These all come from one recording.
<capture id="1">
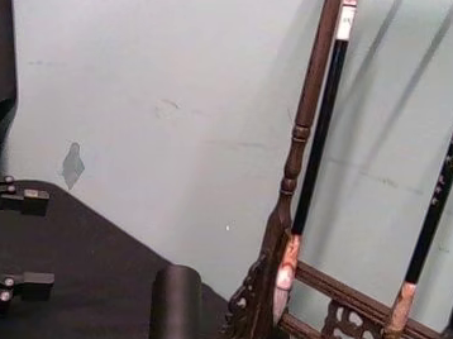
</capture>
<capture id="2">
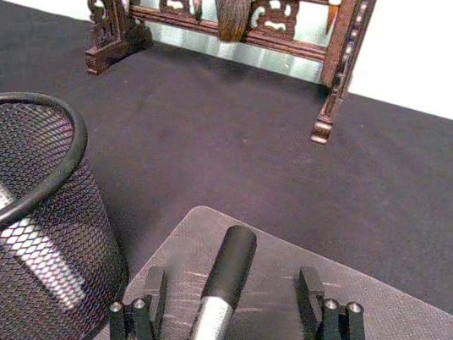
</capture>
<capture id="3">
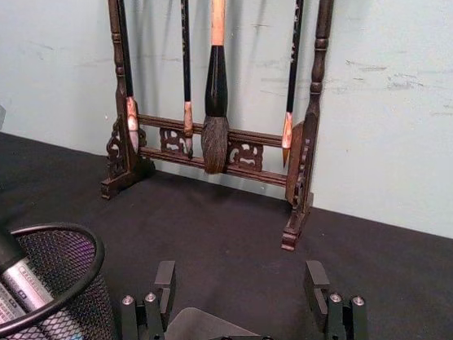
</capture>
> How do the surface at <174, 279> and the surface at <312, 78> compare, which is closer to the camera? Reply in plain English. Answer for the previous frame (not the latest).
The surface at <174, 279> sits closer.
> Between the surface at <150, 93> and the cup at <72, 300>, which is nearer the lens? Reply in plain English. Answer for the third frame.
It's the cup at <72, 300>.
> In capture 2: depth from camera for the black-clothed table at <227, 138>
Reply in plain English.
That's 28.5 cm.
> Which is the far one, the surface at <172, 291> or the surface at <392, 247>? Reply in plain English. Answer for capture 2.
The surface at <392, 247>.
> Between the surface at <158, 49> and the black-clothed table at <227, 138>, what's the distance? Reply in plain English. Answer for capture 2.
My estimate is 19.5 cm.
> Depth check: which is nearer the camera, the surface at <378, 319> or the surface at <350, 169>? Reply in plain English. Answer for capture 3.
The surface at <378, 319> is nearer.
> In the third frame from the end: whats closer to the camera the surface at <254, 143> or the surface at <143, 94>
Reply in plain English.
Should be the surface at <254, 143>.
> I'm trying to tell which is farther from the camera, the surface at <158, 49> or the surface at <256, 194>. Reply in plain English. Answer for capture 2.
I'd go with the surface at <158, 49>.
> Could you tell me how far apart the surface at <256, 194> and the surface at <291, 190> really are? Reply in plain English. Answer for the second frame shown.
They're about 2.6 cm apart.
